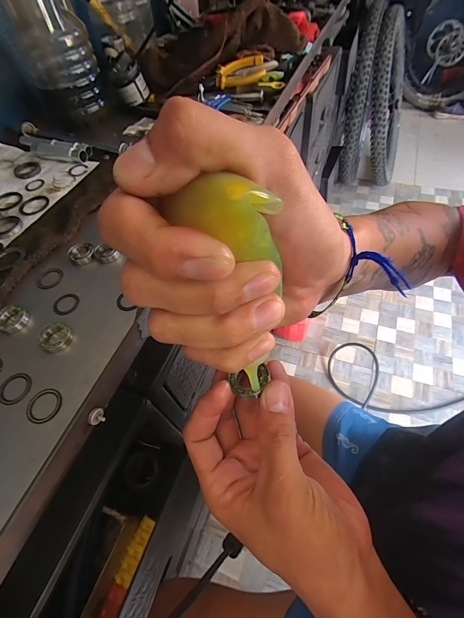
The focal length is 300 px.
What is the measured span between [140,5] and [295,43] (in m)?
0.321

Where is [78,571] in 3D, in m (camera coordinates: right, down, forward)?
(-0.165, 0.281, 0.324)

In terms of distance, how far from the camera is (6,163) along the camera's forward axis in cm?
44.3

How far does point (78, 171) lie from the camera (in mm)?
416

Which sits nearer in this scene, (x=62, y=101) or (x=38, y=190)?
(x=38, y=190)

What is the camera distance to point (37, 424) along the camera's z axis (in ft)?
0.727

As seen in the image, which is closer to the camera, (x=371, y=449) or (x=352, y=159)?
(x=371, y=449)

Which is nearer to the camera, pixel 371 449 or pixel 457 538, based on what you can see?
pixel 457 538

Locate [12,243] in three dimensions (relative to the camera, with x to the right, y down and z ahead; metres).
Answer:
(-0.241, -0.072, 0.333)

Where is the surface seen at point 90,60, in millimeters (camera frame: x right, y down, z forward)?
(-217, -380, 463)

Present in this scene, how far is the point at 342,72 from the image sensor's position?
3.332ft

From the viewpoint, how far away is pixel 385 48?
1195 millimetres

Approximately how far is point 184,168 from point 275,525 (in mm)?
186

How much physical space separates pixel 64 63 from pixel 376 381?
119.0cm

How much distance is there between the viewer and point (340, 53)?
0.927m

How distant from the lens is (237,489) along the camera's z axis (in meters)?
0.194

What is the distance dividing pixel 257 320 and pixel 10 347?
0.815ft

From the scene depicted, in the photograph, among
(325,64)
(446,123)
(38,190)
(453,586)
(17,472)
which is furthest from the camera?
(446,123)

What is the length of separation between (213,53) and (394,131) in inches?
65.91

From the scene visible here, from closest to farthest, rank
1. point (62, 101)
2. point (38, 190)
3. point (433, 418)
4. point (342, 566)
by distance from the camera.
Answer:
1. point (342, 566)
2. point (38, 190)
3. point (62, 101)
4. point (433, 418)

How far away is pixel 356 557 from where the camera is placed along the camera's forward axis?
0.172 meters

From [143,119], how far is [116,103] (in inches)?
2.98

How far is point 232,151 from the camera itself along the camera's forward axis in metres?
0.098
